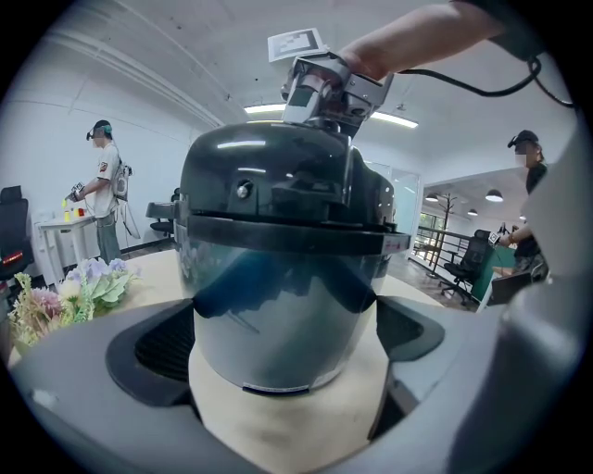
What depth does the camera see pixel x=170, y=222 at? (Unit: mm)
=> roughly 2187 mm
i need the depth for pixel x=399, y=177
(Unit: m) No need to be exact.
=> roughly 3.13 m
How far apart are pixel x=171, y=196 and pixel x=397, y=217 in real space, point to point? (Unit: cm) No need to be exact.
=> roughly 557 cm
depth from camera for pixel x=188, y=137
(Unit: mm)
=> roughly 2318 mm
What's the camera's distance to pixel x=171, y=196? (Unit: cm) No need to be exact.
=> roughly 233 cm
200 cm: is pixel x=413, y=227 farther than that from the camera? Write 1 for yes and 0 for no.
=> 1
